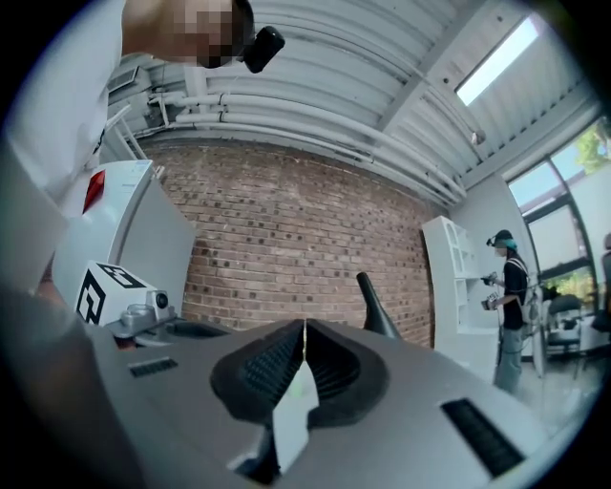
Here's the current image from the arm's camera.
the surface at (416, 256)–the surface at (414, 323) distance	682 mm.
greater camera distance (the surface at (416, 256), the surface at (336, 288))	The surface at (416, 256).
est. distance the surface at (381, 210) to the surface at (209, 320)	1691 mm.
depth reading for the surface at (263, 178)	1100 mm.
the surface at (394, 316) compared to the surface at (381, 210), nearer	The surface at (394, 316).
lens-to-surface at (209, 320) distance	706 mm.
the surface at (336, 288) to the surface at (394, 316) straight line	619 mm.
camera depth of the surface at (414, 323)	1074 mm.
